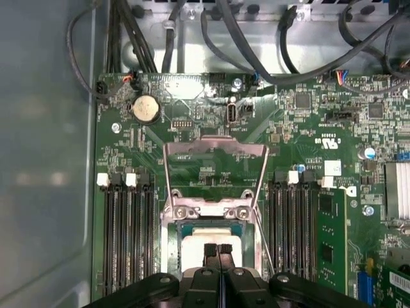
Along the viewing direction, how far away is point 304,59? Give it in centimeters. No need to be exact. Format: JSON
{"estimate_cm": 22}
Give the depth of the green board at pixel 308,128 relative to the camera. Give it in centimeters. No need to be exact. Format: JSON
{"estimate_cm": 20}
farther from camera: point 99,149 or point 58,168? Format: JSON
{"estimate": "point 99,149"}
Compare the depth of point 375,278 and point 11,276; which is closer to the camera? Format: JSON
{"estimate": "point 11,276"}
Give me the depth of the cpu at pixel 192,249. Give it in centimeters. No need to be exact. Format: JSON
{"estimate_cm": 18}
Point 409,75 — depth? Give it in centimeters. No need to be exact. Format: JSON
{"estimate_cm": 19}
